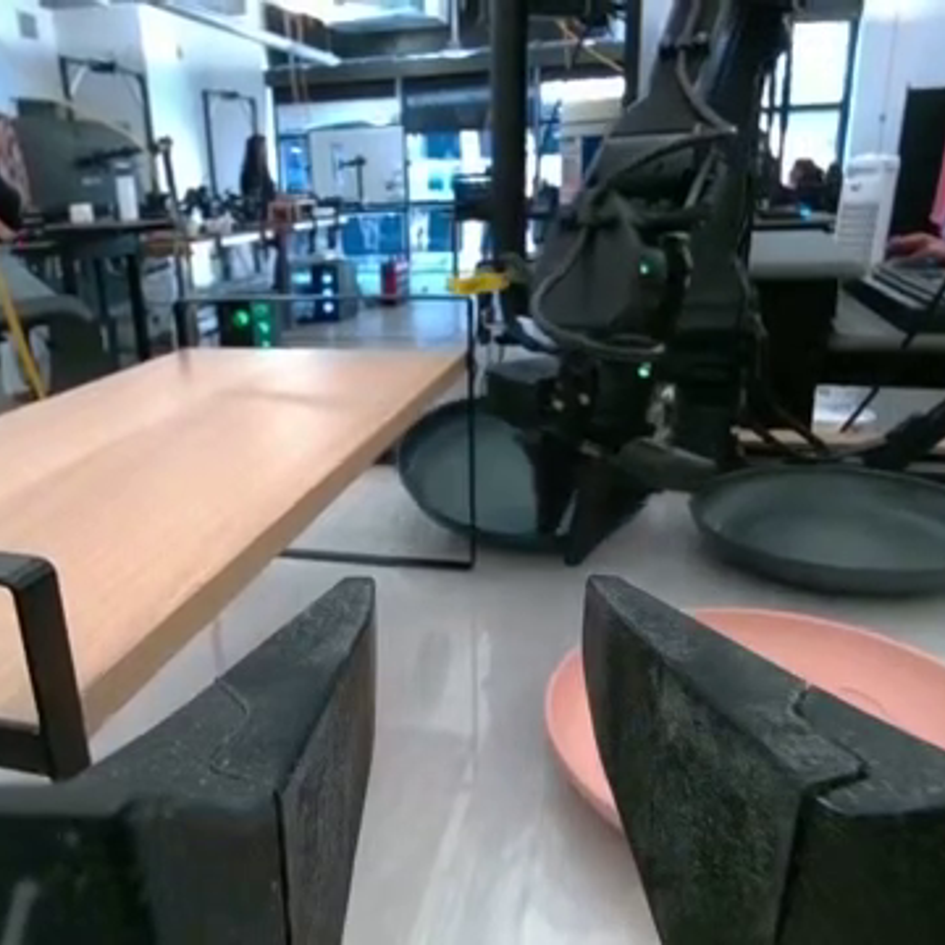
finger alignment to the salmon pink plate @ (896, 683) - Right by 0.213 m / down by 0.162 m.
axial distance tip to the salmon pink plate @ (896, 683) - 0.233 m.
